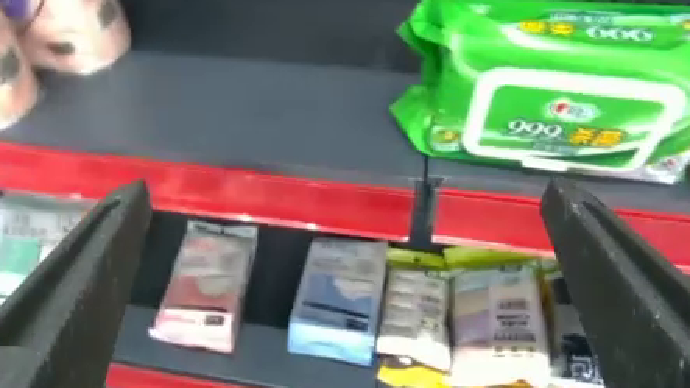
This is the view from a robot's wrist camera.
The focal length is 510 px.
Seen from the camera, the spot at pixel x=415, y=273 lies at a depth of 76.9 centimeters.
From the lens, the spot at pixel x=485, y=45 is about 31.3 centimeters away.
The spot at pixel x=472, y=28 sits 31.7 centimeters from the camera.
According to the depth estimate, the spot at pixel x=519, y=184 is 36.3 centimeters from the camera.
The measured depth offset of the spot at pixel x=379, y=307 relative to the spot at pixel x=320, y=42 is 20.8 centimeters.
